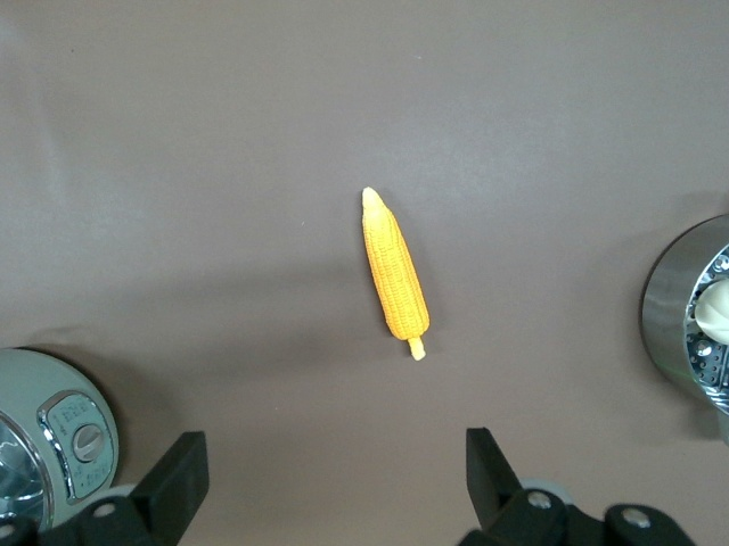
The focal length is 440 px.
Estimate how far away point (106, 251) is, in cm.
54.6
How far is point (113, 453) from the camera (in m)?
0.533
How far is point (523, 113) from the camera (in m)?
0.507
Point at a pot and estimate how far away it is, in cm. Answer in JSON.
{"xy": [47, 432], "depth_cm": 45.6}
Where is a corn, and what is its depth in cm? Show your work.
Location: (394, 274)
Opposite edges: (367, 188), (421, 360)
Size in pixels = √((421 − 367)² + (360 − 188)²) = 180 px
True size ≈ 21.4 cm
Distance from the camera = focal length × true size / size in pixels = 440 × 21.4 / 180 = 52.3 cm
